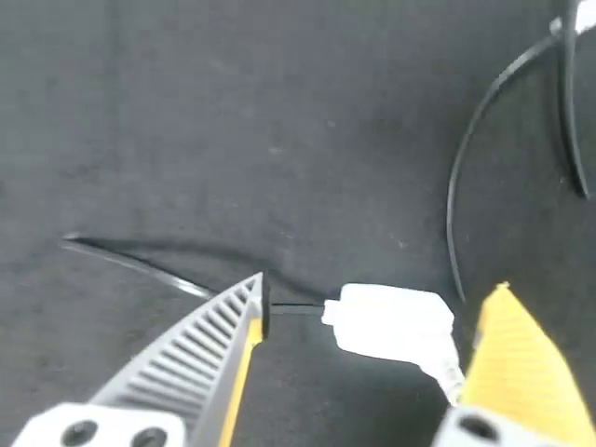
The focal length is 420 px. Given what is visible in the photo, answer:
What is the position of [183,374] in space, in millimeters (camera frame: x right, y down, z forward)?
(-21, 32, 87)

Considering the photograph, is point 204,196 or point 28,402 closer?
point 204,196

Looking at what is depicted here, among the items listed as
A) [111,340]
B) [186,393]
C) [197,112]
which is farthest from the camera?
[111,340]

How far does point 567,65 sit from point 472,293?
106 millimetres

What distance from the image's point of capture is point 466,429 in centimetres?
7.3

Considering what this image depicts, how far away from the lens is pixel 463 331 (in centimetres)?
21.1

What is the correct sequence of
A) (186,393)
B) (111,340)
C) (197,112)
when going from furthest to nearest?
(111,340) > (197,112) > (186,393)

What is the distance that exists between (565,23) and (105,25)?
0.178 m

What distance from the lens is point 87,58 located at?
0.167m

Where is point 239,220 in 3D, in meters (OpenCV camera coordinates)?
(-0.022, 0.001, 0.191)

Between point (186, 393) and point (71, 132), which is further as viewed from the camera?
point (71, 132)

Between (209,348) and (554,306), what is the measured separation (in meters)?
0.185

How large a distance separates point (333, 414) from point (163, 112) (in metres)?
0.175

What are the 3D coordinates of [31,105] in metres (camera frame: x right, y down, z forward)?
(-0.104, -0.046, 0.172)

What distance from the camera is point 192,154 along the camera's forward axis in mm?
180

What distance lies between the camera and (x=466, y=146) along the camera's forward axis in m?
0.181

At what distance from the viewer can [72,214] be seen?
0.188m

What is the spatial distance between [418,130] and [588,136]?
0.238 feet

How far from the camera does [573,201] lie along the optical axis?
0.189 meters

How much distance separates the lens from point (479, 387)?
0.087m

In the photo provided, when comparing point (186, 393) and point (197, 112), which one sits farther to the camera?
point (197, 112)

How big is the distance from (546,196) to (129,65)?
0.185m

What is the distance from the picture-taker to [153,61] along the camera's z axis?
0.550 ft
